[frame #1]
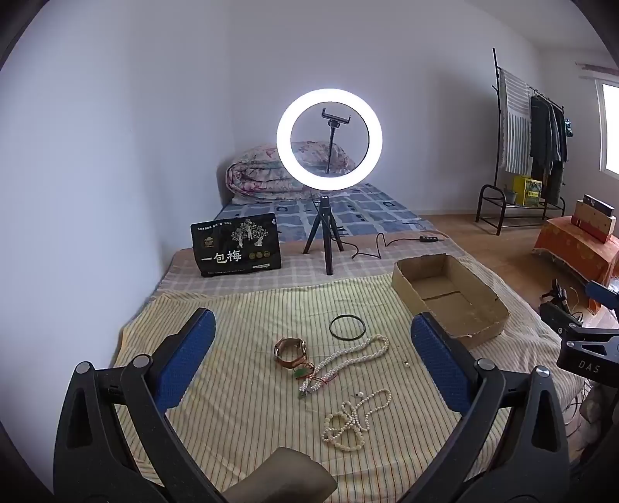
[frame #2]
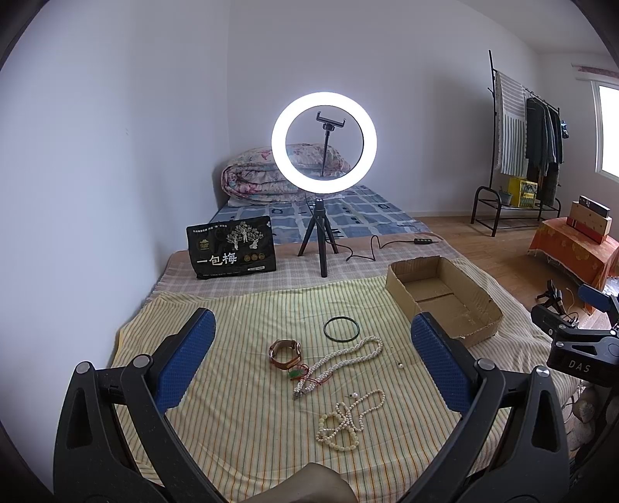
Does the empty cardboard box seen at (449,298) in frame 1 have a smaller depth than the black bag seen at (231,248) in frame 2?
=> yes
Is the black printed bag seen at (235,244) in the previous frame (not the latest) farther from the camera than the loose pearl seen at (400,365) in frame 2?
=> yes
